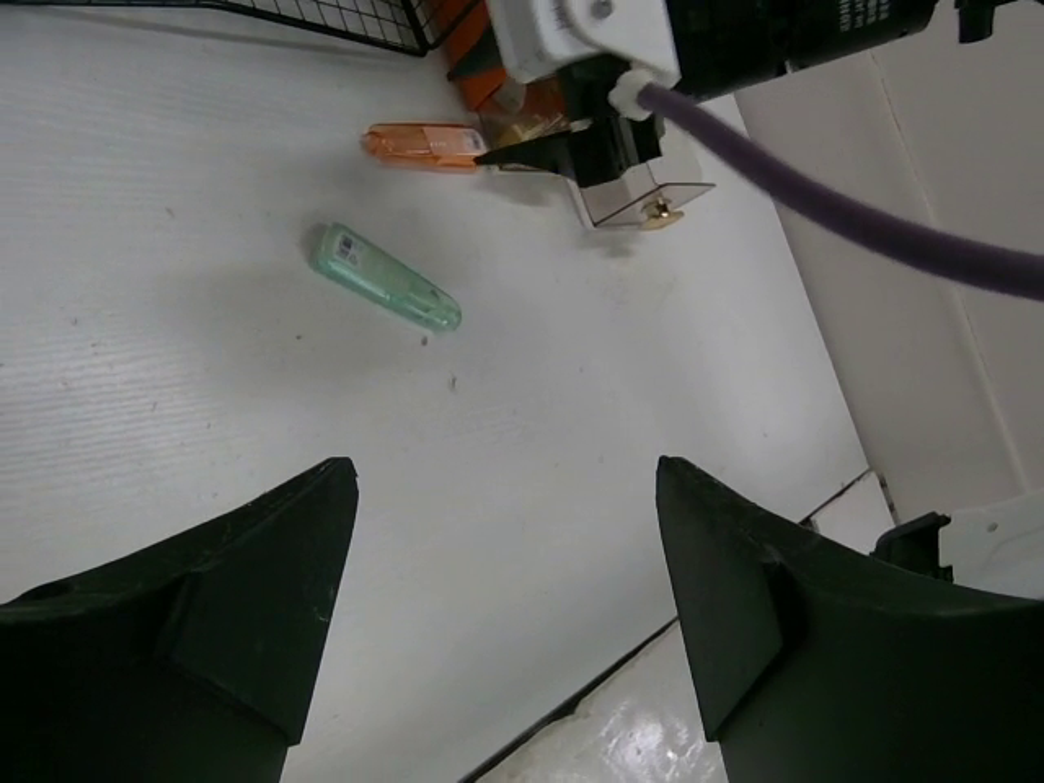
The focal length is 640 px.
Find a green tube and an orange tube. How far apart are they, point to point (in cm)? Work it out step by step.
Green tube: pixel (389, 283), depth: about 32.3 cm
Orange tube: pixel (421, 145), depth: about 36.7 cm
Difference in the image plane: about 8.8 cm
Depth difference = 36.7 - 32.3 = 4.4 cm
Distance = sqrt(difference in the image plane^2 + depth difference^2) = sqrt(8.8^2 + 4.4^2) = 9.8 cm
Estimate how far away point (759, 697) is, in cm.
8.4
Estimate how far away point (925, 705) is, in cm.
5.4
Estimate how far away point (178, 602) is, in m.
0.08
